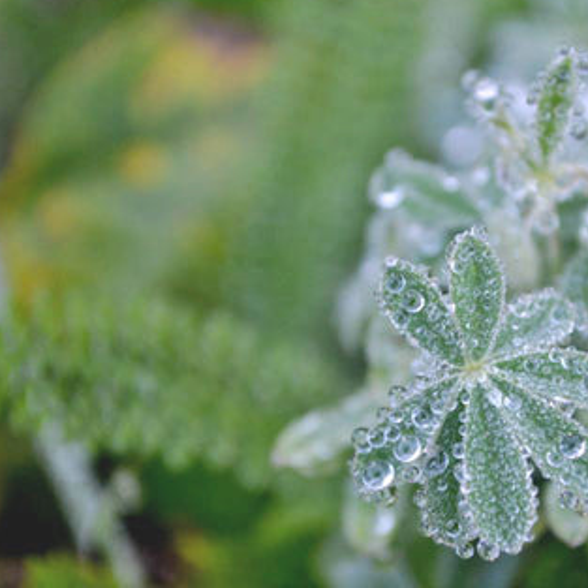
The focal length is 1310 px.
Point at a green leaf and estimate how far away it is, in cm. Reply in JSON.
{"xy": [496, 479], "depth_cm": 15.9}
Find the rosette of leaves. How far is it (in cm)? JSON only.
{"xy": [487, 406], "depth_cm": 16.4}
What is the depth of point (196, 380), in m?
0.24
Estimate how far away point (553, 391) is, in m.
0.16
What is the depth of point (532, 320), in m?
0.17
